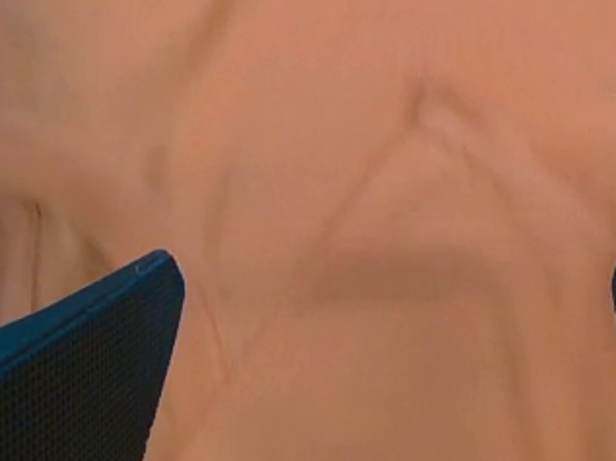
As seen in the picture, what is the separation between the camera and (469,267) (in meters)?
0.237

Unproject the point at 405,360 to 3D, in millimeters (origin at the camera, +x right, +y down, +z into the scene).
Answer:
(31, 41, 242)

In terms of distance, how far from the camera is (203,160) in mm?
252

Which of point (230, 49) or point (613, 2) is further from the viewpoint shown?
point (230, 49)

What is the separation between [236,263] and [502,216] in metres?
0.086

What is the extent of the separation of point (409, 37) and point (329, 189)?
0.180ft

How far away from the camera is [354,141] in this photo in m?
0.242

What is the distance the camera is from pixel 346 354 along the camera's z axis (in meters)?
0.246

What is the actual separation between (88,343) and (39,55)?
0.170 m

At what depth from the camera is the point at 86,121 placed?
0.258 metres

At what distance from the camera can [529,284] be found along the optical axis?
0.769 ft

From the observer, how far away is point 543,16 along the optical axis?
0.230 meters

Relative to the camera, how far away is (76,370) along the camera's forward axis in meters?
0.114

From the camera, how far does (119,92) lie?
25.6cm

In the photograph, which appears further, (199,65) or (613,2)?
(199,65)

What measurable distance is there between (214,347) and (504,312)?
9.3cm

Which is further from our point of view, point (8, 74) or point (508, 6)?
point (8, 74)

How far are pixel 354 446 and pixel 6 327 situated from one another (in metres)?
0.155

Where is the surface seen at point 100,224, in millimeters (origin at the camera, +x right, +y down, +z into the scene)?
(-66, -2, 258)

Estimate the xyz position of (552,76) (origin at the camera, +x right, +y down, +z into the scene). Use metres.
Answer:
(0.077, -0.048, 0.230)

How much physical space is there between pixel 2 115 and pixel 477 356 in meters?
0.172
